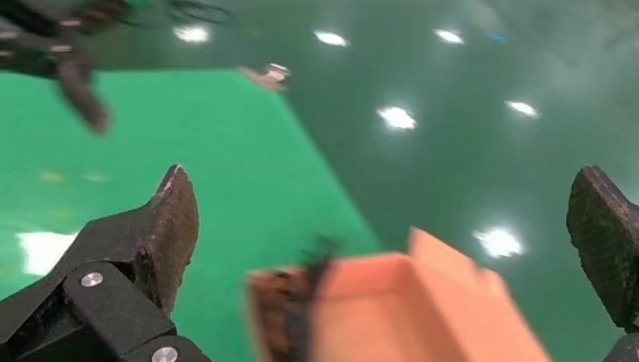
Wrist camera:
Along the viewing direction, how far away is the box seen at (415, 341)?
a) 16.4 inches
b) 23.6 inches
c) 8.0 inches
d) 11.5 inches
b
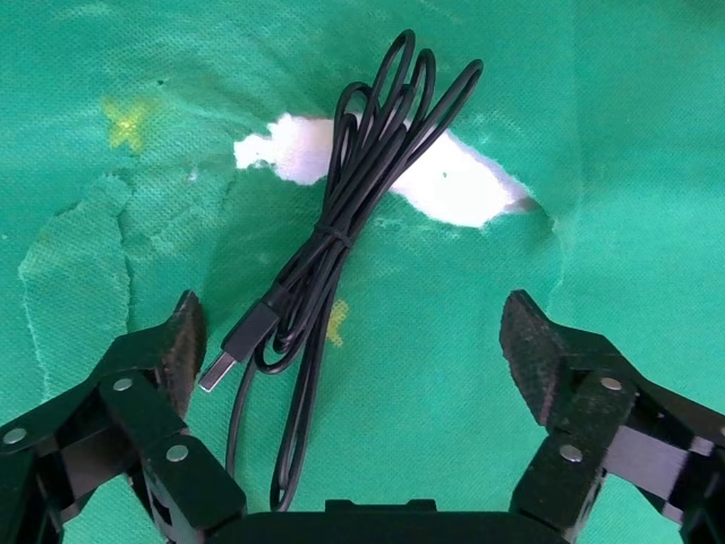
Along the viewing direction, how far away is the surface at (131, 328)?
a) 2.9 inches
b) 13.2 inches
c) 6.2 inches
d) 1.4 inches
c
